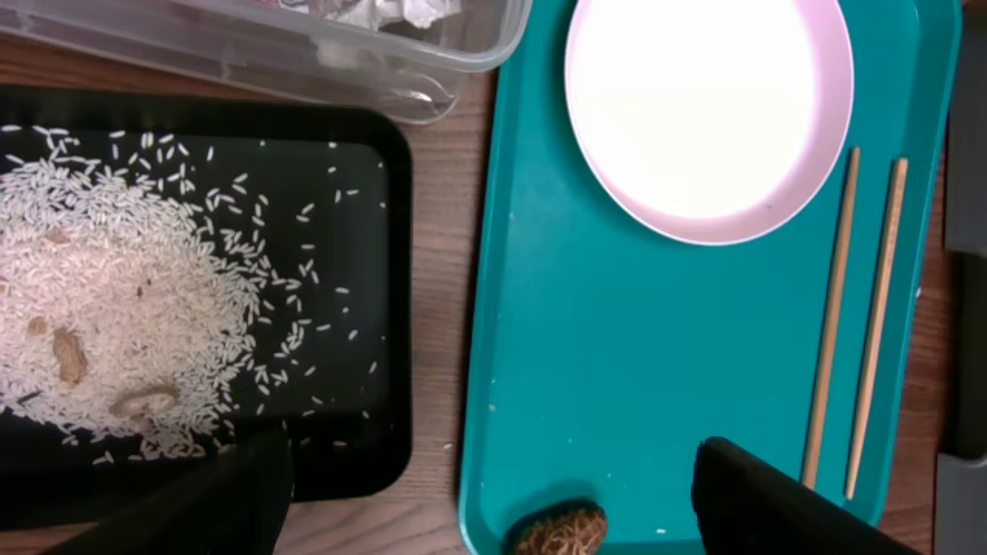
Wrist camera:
Where should a highlight box go to cover the teal tray at <645, 333>, left or right?
right

Taking min over x of the image's centre point and the teal tray at <645, 333>, which would be picked, the object or the centre?
the centre

